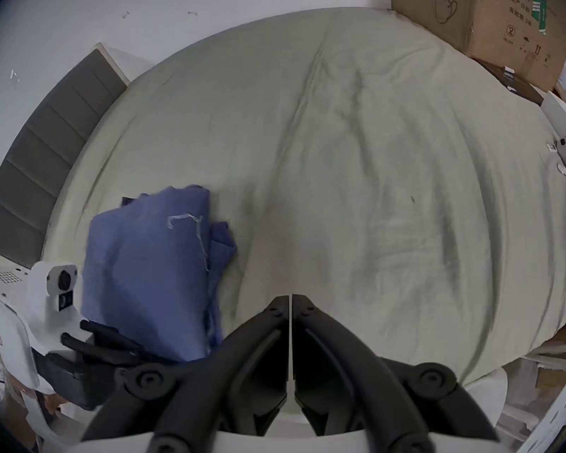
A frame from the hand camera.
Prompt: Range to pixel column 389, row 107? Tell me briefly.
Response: Close to 20.1 cm.

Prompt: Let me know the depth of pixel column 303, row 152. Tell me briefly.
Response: Approximately 20.4 cm.

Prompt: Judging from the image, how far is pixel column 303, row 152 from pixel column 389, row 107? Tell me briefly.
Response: Looks like 13.4 cm.

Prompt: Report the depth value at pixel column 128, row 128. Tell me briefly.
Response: Pixel column 128, row 128 sits about 38.4 cm away.

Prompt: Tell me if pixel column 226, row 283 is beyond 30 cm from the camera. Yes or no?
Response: no

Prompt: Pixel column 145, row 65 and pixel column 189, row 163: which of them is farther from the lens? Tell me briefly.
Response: My answer is pixel column 145, row 65.

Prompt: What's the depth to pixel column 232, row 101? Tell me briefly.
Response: It's about 28.0 cm away.

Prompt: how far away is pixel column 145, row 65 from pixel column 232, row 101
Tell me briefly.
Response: Looks like 109.9 cm.

